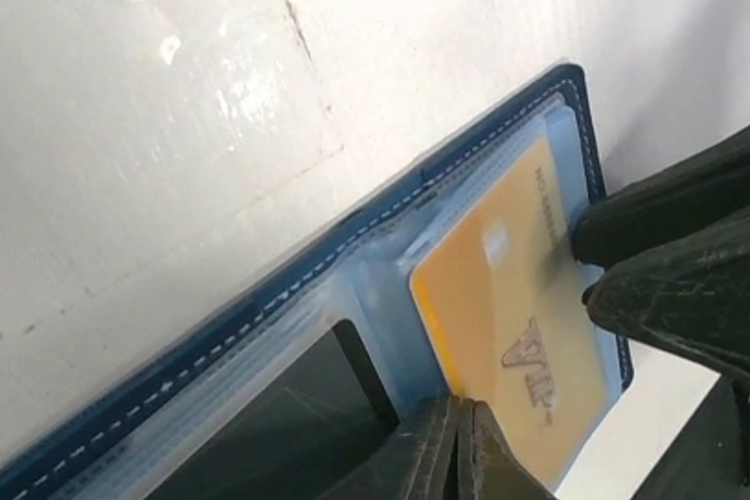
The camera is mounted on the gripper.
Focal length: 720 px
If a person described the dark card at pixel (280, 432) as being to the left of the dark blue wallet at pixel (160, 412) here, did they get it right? No.
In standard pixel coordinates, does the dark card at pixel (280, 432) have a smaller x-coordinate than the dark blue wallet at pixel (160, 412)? No.
